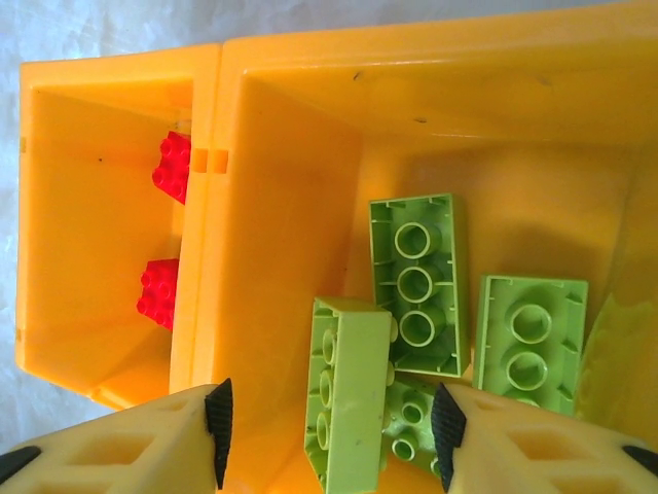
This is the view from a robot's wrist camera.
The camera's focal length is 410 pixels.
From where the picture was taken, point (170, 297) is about 216 mm away.
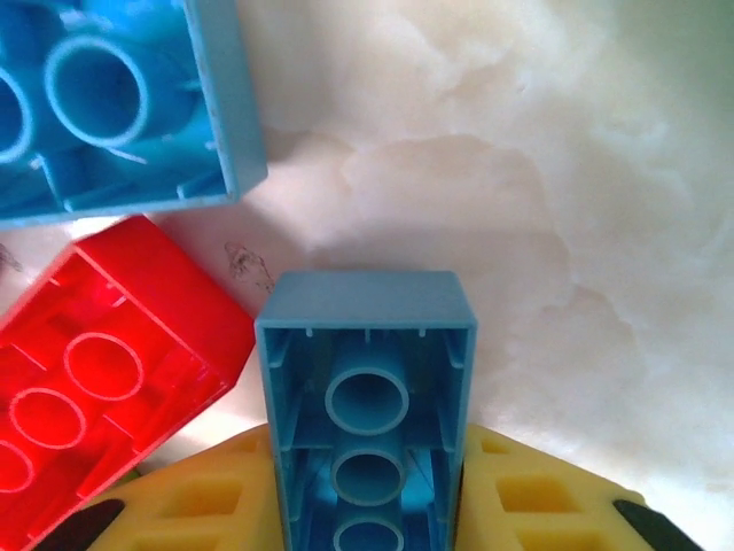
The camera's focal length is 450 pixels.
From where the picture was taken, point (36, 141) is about 60 mm away.
